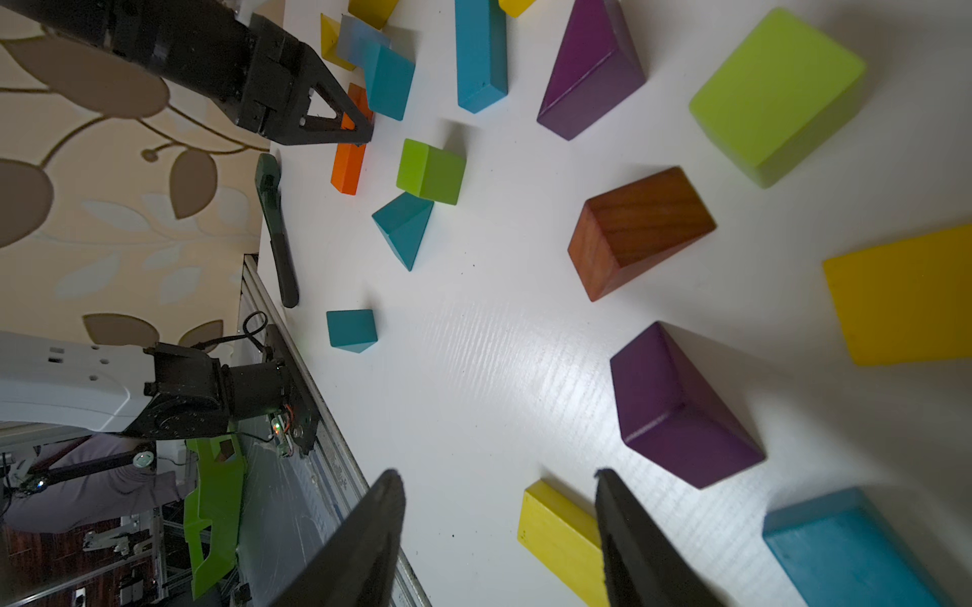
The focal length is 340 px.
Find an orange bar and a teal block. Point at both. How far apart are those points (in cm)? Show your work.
Orange bar: pixel (349, 157), depth ≈ 30.9 cm
Teal block: pixel (400, 218), depth ≈ 24.1 cm
Difference across the image ≈ 9.3 cm
Depth difference = 30.9 − 24.1 = 6.8 cm
Straight-line distance = √(difference across the image² + depth difference²) = √(9.3² + 6.8²) = 11.5 cm
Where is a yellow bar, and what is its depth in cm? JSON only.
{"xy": [892, 312], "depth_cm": 9.0}
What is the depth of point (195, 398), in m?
0.376
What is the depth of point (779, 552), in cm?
10.7
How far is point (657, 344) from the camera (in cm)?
13.3
